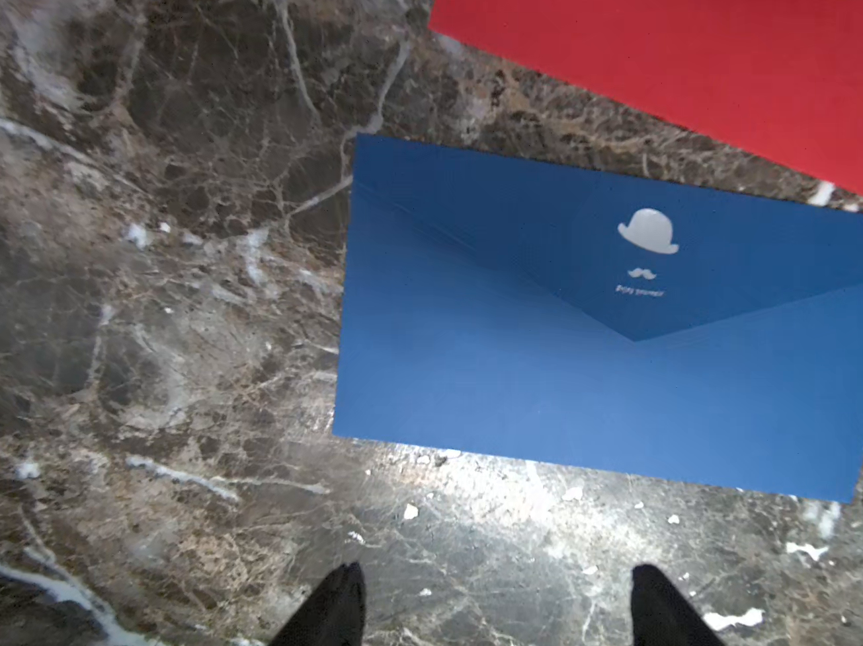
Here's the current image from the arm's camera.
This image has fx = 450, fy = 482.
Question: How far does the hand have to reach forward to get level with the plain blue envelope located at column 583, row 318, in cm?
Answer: 9.7 centimetres.

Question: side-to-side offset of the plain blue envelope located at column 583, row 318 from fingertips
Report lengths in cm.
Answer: 3.8 centimetres to the right.

